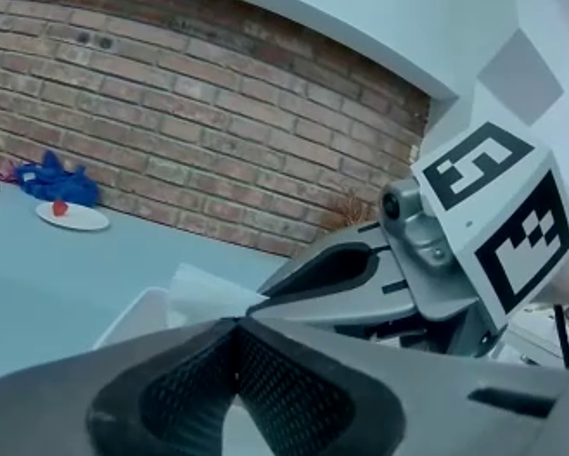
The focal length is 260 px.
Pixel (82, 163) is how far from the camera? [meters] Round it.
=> about 0.55 meters
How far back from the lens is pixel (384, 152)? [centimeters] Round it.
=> about 85 centimeters
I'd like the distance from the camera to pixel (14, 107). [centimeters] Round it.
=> about 43 centimeters
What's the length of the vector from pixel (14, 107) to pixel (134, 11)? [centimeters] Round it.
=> about 44 centimeters
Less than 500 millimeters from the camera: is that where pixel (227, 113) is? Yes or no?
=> no
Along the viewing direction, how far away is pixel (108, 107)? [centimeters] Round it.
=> about 54 centimeters
